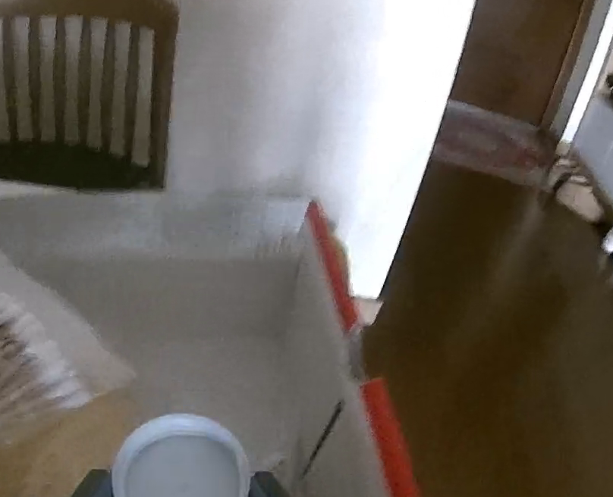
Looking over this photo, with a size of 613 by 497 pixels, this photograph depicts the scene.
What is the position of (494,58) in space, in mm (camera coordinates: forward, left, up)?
(2584, -953, 952)

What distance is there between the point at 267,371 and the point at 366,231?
97.8cm

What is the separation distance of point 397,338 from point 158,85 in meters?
0.878

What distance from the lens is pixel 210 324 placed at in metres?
0.329

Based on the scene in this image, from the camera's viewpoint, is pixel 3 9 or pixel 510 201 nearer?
pixel 3 9

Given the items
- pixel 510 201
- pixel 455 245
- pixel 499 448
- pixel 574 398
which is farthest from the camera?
pixel 510 201

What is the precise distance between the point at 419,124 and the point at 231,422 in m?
0.927

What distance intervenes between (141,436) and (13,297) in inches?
2.71

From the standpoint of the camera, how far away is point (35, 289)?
0.598ft

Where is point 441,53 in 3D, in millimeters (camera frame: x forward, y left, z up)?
(1012, -268, 373)

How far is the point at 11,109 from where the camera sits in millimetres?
1021

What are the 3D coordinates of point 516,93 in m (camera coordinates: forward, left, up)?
(2.703, -1.100, 0.819)

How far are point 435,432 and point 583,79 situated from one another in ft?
6.668

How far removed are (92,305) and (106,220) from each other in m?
0.060

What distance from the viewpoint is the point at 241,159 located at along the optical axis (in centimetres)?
116.8

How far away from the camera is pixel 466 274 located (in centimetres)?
172.2

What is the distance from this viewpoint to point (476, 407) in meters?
1.327

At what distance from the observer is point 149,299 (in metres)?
0.306

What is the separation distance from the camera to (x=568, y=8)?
7.846ft

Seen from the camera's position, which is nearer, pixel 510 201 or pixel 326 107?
pixel 326 107

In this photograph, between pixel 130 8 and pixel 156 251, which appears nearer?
pixel 156 251

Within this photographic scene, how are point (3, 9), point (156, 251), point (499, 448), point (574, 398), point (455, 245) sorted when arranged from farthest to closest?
point (455, 245), point (574, 398), point (499, 448), point (3, 9), point (156, 251)

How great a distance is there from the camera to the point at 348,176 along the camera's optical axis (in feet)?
3.918
